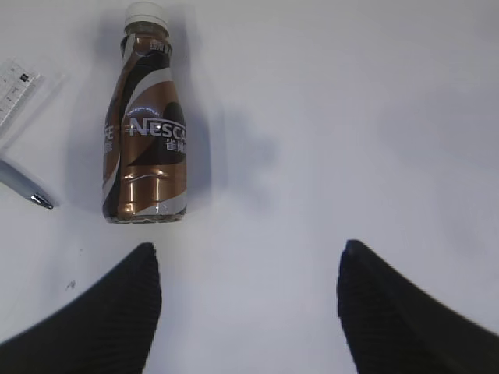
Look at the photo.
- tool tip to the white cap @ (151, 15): 0.230 metres
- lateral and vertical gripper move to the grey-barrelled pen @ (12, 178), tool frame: 0.176 metres left, 0.054 metres down
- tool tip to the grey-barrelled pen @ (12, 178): 0.252 metres
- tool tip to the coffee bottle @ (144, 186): 0.148 metres
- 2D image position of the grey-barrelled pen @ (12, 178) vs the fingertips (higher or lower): higher
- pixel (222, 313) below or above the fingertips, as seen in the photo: below
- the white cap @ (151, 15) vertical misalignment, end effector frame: 0.061 metres up
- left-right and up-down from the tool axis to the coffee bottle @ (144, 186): 0.065 metres left, 0.039 metres down
